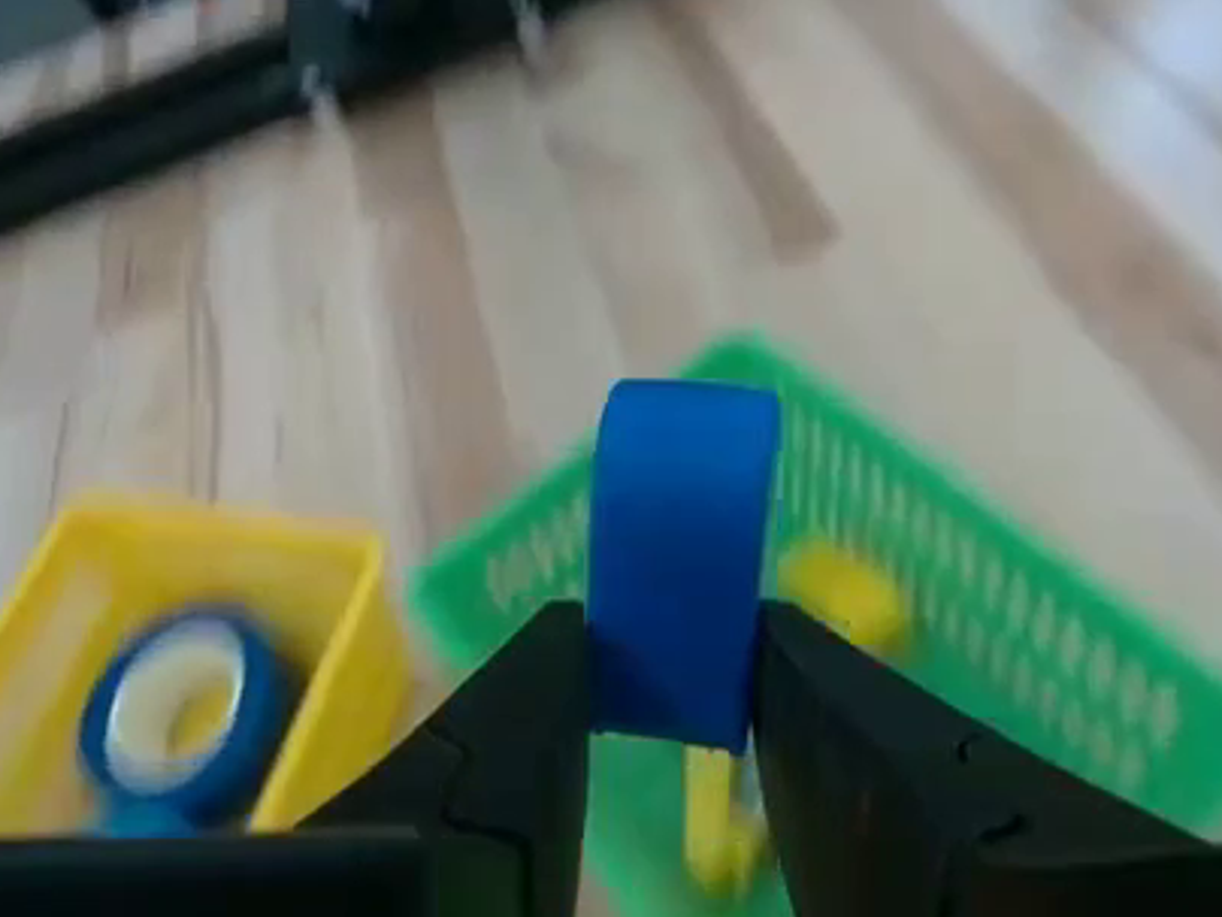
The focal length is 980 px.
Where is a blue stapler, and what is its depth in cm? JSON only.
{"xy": [682, 561], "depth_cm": 9.8}
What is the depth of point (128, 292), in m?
0.44
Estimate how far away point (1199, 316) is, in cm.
29.1
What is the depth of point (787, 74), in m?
0.41
